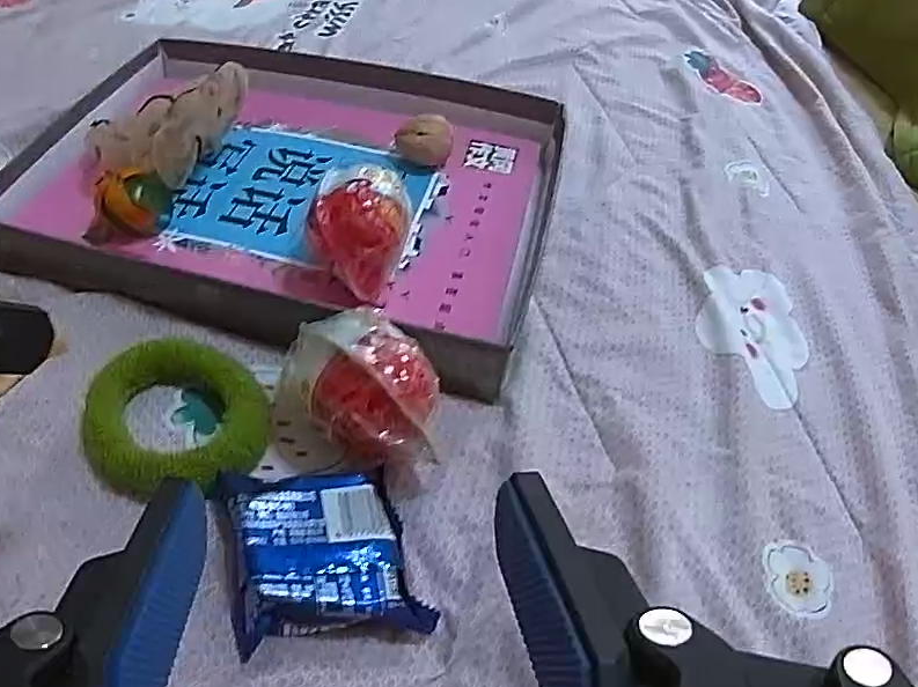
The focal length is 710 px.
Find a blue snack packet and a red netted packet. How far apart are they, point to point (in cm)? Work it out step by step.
Blue snack packet: pixel (321, 560), depth ≈ 22.3 cm
Red netted packet: pixel (355, 219), depth ≈ 31.9 cm
Gap across the image ≈ 12.3 cm
Depth gap = 31.9 - 22.3 = 9.6 cm
Total distance = √(gap across the image² + depth gap²) = √(12.3² + 9.6²) = 15.6 cm
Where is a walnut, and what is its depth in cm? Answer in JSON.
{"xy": [425, 138], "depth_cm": 41.0}
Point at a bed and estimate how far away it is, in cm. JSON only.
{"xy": [653, 219], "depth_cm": 39.9}
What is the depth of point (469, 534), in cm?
25.5
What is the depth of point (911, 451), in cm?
26.4
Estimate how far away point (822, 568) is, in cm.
22.7
